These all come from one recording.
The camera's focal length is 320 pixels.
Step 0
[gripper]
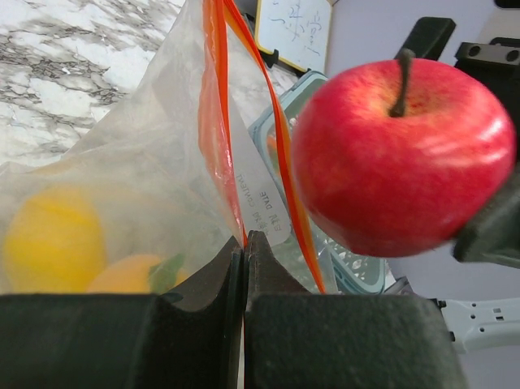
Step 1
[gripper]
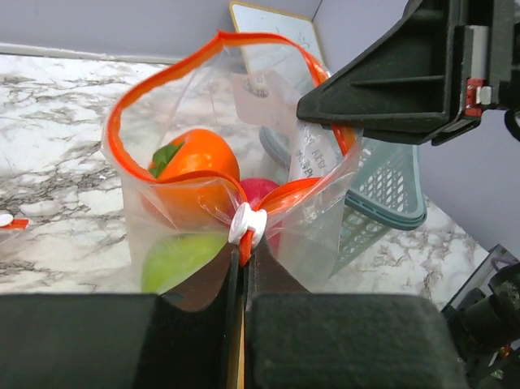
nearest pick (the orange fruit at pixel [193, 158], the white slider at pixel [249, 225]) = white slider
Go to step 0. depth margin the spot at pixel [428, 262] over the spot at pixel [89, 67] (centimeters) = 37.9
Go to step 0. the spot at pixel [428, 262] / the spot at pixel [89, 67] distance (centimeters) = 77.4
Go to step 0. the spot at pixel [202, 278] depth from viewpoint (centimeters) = 8.9
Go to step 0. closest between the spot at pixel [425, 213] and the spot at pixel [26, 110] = spot at pixel [425, 213]
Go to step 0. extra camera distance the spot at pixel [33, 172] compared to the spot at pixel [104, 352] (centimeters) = 25.2
